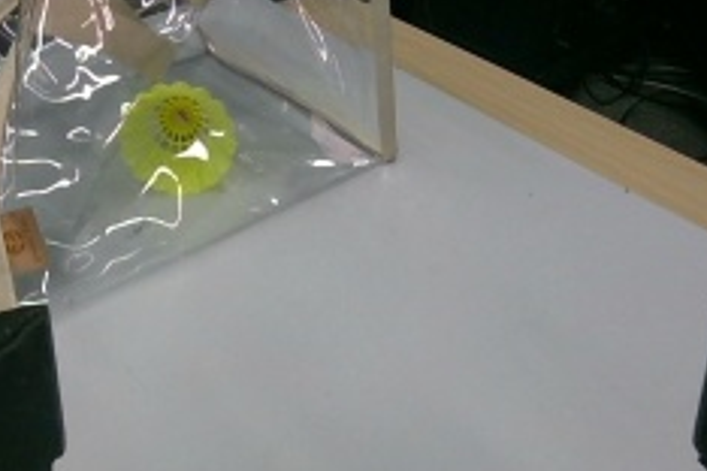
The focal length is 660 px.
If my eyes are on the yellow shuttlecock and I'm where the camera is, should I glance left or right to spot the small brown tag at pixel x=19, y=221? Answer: left
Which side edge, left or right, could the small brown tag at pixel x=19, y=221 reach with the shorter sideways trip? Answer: left
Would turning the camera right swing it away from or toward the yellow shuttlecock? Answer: away from
